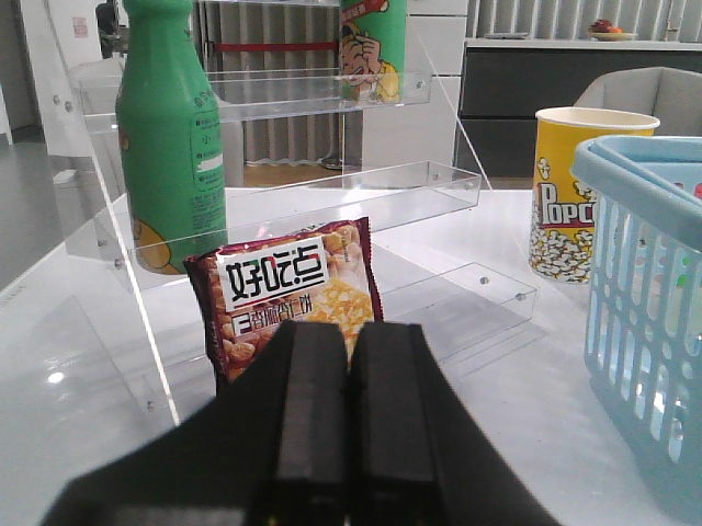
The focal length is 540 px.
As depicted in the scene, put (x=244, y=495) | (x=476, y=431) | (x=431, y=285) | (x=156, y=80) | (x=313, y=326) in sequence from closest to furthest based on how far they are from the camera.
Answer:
(x=244, y=495) → (x=476, y=431) → (x=313, y=326) → (x=156, y=80) → (x=431, y=285)

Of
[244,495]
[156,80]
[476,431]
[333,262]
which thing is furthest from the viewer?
[333,262]

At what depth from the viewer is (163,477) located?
63mm

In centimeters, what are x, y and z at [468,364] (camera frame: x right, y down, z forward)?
(9.9, 10.7, 45.7)

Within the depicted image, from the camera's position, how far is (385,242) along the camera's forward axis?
70.9 cm

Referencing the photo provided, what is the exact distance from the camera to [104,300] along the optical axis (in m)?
0.55

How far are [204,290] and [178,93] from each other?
0.13 metres

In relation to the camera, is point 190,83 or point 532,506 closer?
point 532,506

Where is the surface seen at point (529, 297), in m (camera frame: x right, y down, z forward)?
(0.186, 0.062, 0.567)

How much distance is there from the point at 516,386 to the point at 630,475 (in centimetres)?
10.2

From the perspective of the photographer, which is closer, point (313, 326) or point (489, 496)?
point (489, 496)

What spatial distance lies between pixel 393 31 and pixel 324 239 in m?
0.25

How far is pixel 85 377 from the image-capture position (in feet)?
1.42

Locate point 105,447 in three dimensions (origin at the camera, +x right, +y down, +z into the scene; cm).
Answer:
(-16.4, 14.0, 36.2)

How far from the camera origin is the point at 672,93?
163.3 cm

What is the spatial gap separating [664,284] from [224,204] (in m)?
0.29

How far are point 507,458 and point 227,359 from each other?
0.20 m

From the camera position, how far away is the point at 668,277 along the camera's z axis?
304mm

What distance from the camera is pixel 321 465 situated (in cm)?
7.2

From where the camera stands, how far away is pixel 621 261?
0.36 meters

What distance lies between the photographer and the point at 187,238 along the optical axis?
36.6cm

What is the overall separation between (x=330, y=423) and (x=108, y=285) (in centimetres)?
56.3

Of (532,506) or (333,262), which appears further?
(333,262)
